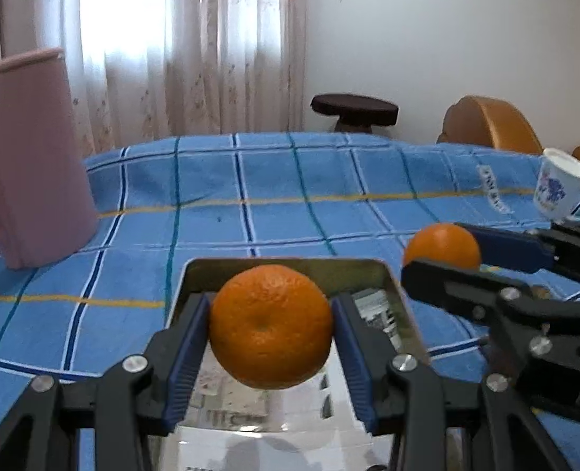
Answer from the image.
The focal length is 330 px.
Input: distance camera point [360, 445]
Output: About 0.157 metres
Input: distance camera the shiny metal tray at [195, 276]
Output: About 0.229 metres
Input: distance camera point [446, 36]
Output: About 1.885 metres
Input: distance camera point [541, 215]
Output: About 0.417 metres
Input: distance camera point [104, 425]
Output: About 0.052 metres
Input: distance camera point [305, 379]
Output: About 0.108 metres
